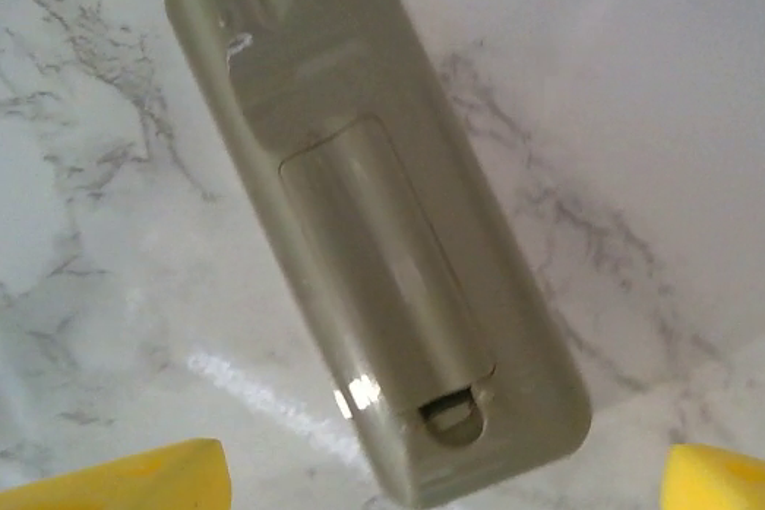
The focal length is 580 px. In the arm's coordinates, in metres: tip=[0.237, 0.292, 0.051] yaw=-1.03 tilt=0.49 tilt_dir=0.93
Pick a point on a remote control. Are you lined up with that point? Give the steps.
Remote control: pixel (369, 200)
Spot straight below the gripper: (465, 435)
Gap right in the image ≈ -0.018 m
Gap up in the image ≈ 0.046 m
Image right, in the arm's axes = (cos(yaw), sin(yaw)) = (cos(-1.03), sin(-1.03)) = (0.515, -0.857)
Image up, in the arm's axes = (-sin(yaw), cos(yaw)) = (0.857, 0.515)
Move = gap right × image right + gap up × image up = -0.018 × (0.515, -0.857) + 0.046 × (0.857, 0.515) = (0.030, 0.039) m
Target = tip + move = (0.237, 0.292) + (0.030, 0.039) = (0.267, 0.331) m
Length of the move = √(0.030² + 0.039²) = 0.049 m
Lined up (within 0.02 m)? 0.049 ≥ 0.02, so no
